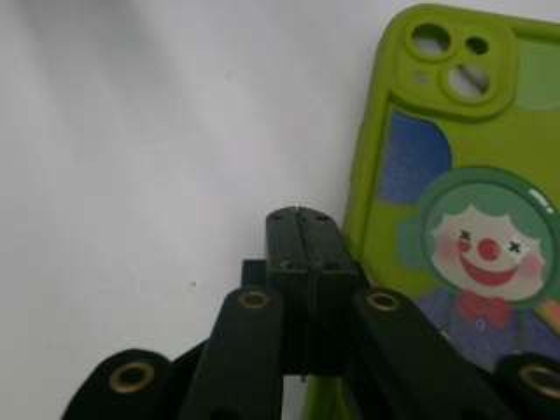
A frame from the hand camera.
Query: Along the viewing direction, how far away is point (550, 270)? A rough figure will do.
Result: Close to 10 cm.
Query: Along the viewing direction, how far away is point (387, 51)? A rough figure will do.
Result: Close to 12 cm.
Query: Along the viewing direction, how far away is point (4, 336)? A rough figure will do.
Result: Close to 10 cm.
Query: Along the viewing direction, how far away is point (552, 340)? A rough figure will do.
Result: Close to 10 cm.
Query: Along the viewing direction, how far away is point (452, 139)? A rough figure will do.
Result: Close to 11 cm.
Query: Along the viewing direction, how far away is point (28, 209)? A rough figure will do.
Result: Close to 12 cm.
